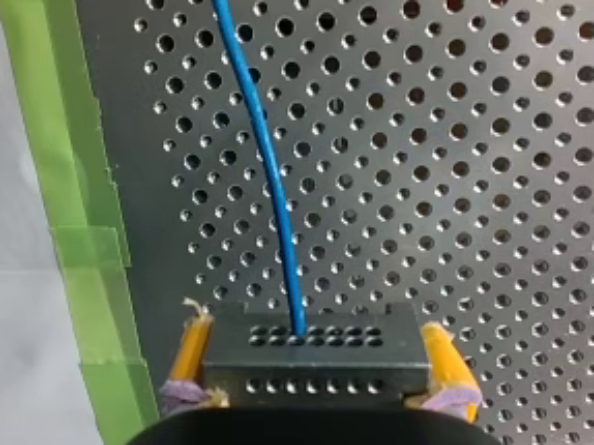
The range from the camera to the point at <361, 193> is 0.333 m.
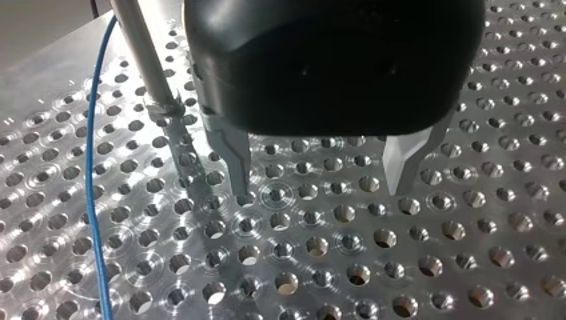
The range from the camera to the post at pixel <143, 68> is 0.201 m.
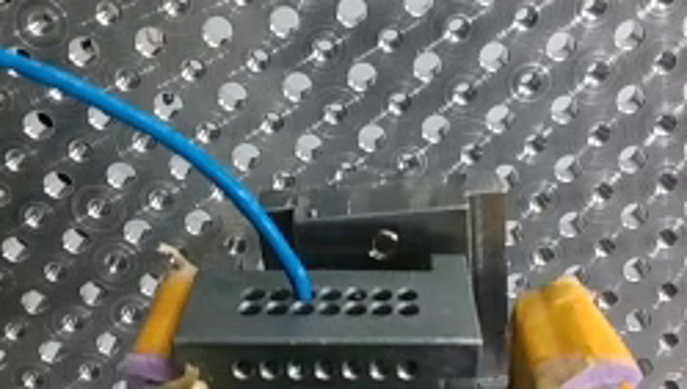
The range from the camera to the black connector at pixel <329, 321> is 0.110 m.
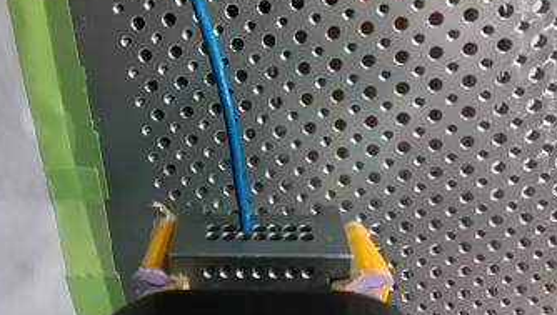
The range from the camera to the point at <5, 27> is 0.318 m.
